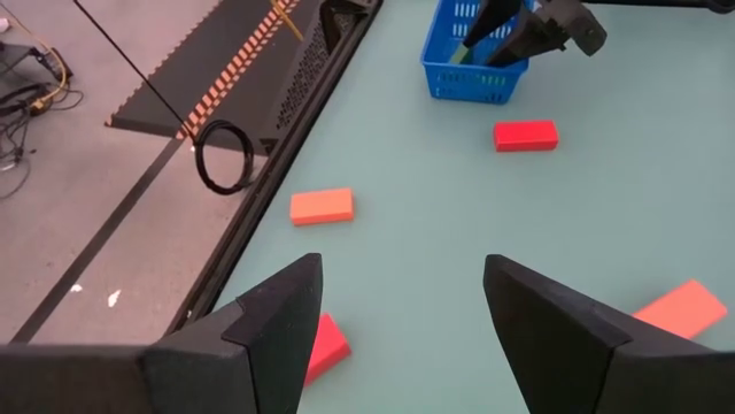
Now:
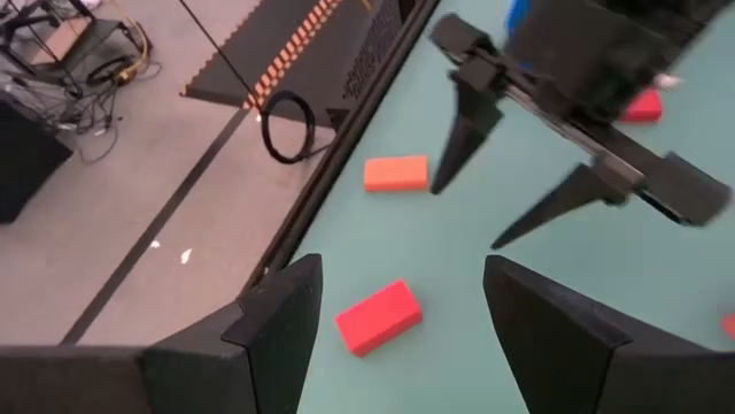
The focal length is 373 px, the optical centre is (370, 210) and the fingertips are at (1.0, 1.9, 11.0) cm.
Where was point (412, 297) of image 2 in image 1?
[339, 331]
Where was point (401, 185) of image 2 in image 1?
[327, 218]
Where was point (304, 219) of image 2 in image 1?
[231, 256]
